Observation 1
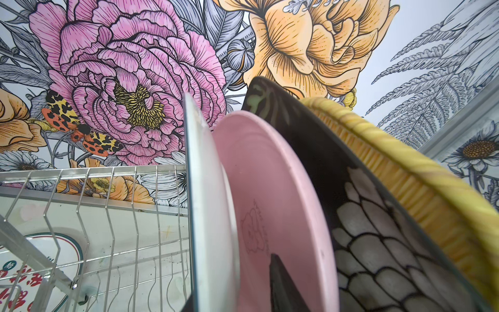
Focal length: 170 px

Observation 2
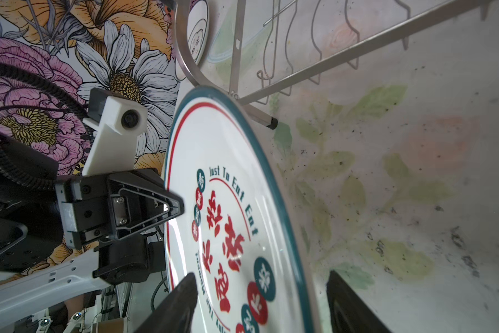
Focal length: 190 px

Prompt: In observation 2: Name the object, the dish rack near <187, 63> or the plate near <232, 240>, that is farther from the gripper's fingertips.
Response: The dish rack.

